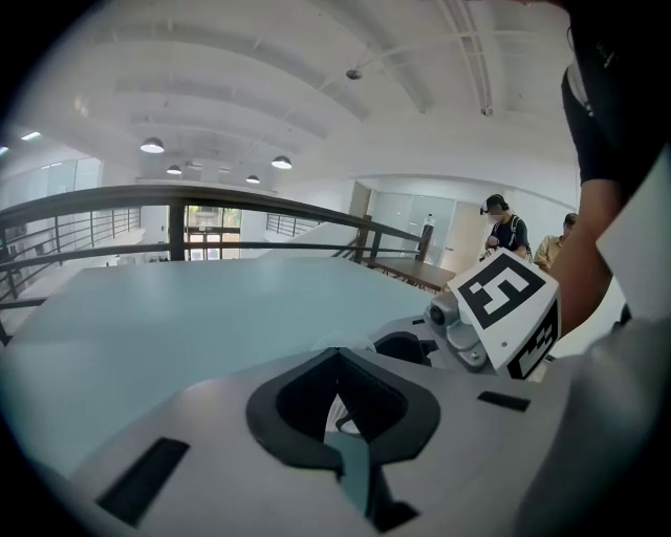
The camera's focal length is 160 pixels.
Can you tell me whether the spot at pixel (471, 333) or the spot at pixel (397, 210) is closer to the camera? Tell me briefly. That would be the spot at pixel (471, 333).
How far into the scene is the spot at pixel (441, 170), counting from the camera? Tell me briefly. Looks like 7.9 ft.
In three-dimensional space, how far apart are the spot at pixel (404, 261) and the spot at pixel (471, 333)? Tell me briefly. It comes to 5.2 ft.
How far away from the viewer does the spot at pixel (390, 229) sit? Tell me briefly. Around 5.4 ft.
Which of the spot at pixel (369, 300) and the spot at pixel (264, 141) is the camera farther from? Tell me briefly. The spot at pixel (264, 141) is farther.
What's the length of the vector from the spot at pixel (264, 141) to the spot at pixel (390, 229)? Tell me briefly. The distance is about 15.8 ft.
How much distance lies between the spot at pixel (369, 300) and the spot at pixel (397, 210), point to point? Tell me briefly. 16.6 ft
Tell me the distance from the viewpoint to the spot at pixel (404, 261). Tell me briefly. Approximately 5.1 ft.
